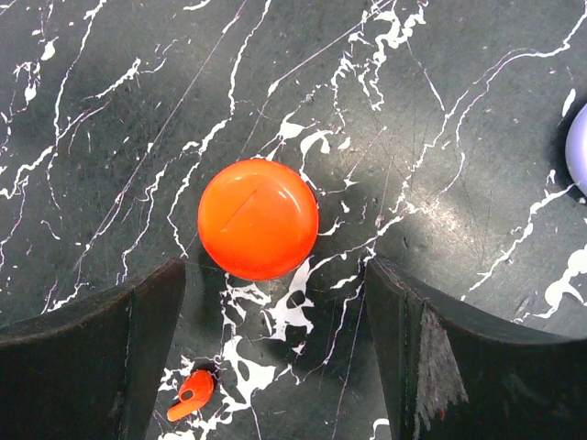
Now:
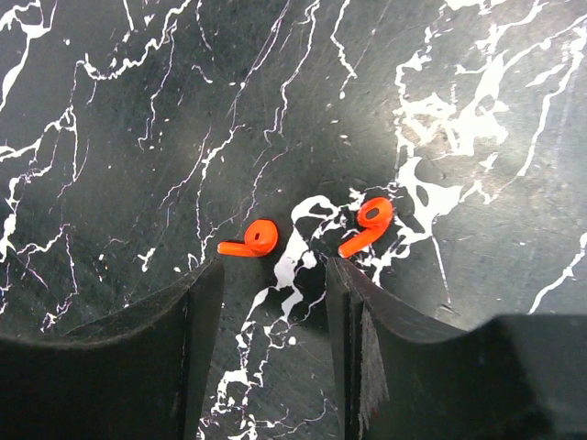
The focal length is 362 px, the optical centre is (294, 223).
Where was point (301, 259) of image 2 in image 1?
hidden
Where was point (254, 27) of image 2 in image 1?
[99, 196]
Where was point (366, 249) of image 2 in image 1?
[195, 412]
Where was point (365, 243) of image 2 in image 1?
[193, 408]
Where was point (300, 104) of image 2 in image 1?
[138, 273]
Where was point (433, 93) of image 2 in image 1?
[253, 282]
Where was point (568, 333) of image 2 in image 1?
on the gripper
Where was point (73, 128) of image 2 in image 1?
out of view
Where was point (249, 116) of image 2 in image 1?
[93, 277]
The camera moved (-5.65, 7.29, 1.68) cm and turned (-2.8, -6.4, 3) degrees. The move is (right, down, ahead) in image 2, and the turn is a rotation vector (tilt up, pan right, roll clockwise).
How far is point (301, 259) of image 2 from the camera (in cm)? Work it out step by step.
In image 1: hidden, so can't triangulate
Depth: about 17.5 cm
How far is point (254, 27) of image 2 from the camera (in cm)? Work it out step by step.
In image 1: (99, 196)
Lens distortion: small
Corrected for the turn = (99, 196) rotated by (2.8, 6.4, -3) degrees = (146, 189)
Disparity in y = 189 - 27 = 162 px
Pixels from centre = 189 - 223 = -34 px
Depth = (focal length * move down - pixels from centre * move ahead) / disparity = (362 * 7.29 - (-34) * 1.68) / 162 = (2638.98 - (-57.12)) / 162 = 2696.1 / 162 = 16.6 cm
